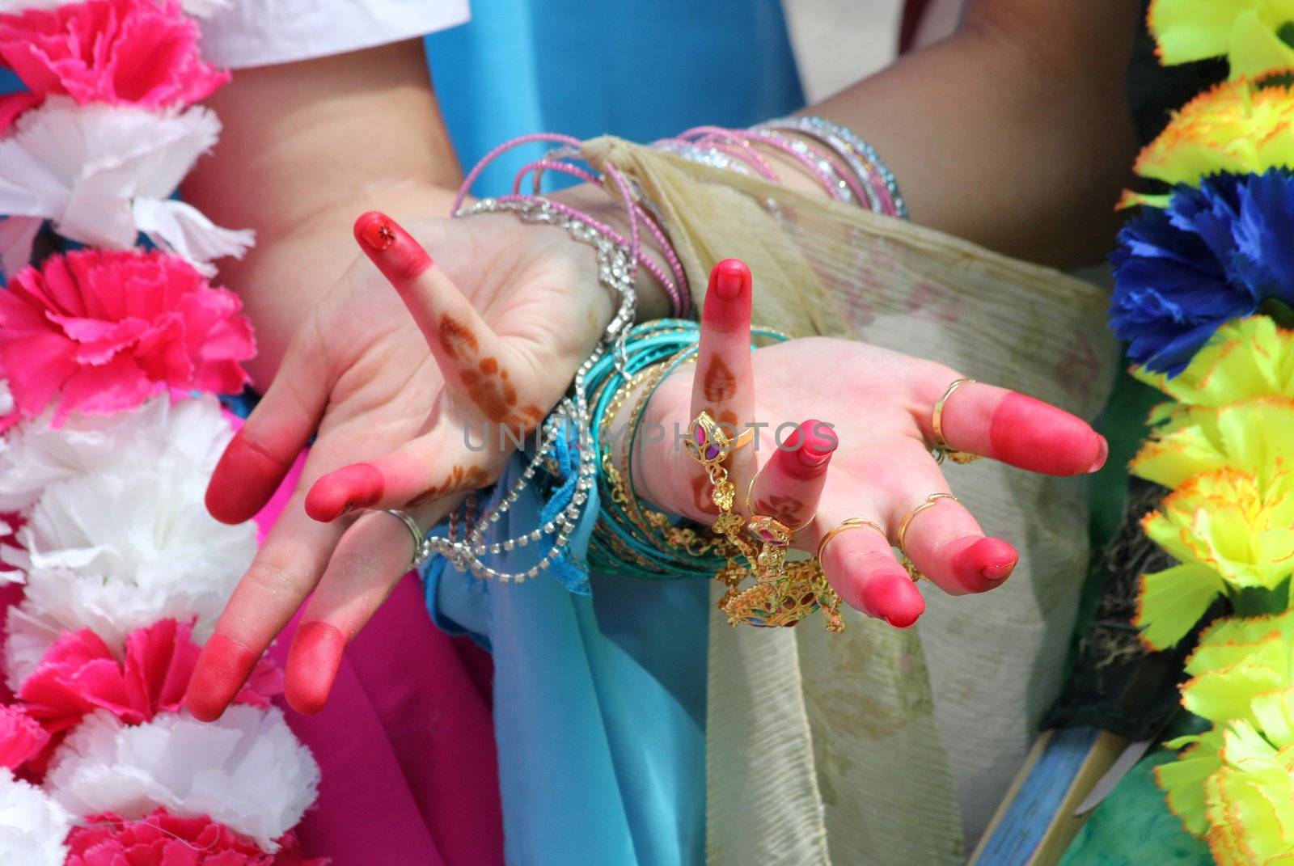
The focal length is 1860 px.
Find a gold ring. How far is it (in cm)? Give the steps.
Location: (938, 428)
Edges: (949, 385), (949, 458)
Apparent size = 458 − 385 = 73 px
Physical size ≈ 1.7 cm
Distance = focal length × physical size / apparent size = 1860 × 1.7 / 73 = 43.3 cm
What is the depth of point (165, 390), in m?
0.540
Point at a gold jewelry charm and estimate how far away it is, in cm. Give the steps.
Location: (760, 562)
Edges: (690, 424), (827, 629)
Apparent size = √((827 − 690)² + (629 − 424)²) = 247 px
Physical size ≈ 5.7 cm
Distance = focal length × physical size / apparent size = 1860 × 5.7 / 247 = 42.9 cm
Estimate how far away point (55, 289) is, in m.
0.532
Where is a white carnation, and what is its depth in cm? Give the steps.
Location: (191, 770)
Edges: (51, 765), (317, 778)
Apparent size = √((317 − 51)² + (778 − 765)²) = 266 px
Physical size ≈ 7.0 cm
Distance = focal length × physical size / apparent size = 1860 × 7.0 / 266 = 48.9 cm
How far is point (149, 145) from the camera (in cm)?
53.9
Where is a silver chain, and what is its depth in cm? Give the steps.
Location: (560, 418)
Edges: (508, 581), (593, 226)
Apparent size = √((593 − 508)² + (581 − 226)²) = 365 px
Physical size ≈ 9.6 cm
Distance = focal length × physical size / apparent size = 1860 × 9.6 / 365 = 48.9 cm
